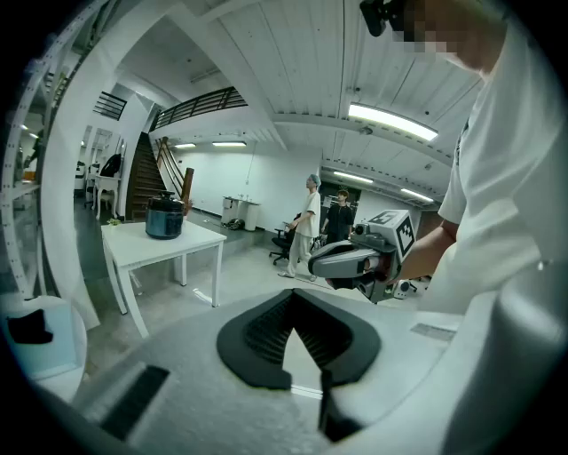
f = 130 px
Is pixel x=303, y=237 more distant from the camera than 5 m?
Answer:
no
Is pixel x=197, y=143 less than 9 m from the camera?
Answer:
yes
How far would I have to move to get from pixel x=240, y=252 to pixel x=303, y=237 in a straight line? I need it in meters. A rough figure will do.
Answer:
1.4
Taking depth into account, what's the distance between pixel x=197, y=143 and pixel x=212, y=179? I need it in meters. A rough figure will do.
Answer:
1.9
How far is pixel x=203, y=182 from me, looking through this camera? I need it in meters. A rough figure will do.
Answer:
4.2
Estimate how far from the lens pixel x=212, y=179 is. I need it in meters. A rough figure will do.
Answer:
4.1
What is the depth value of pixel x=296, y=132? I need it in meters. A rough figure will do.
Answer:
2.8
